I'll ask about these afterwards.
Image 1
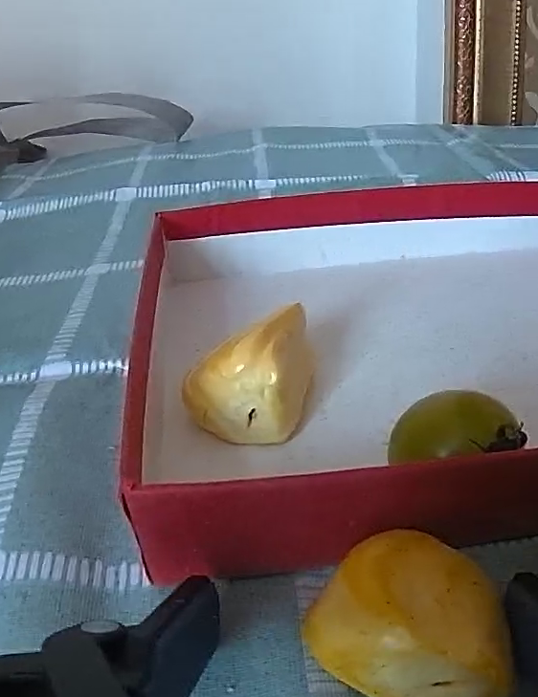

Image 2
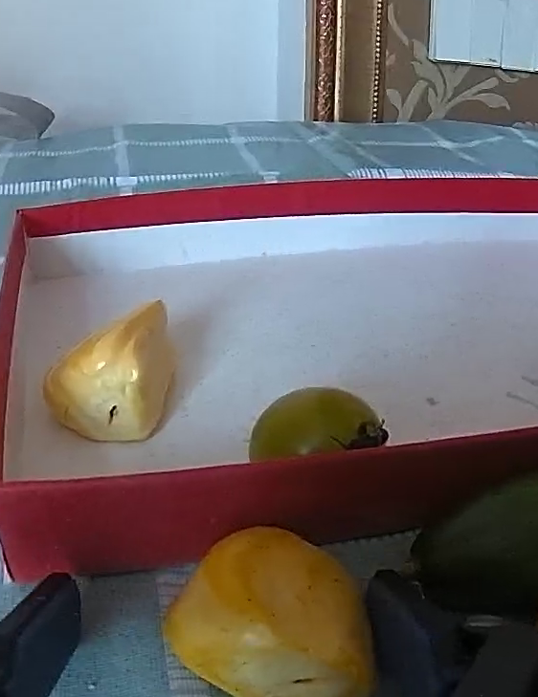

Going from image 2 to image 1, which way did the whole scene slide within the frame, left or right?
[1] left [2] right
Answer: 2
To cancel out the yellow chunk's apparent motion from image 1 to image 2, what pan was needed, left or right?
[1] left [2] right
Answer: 1
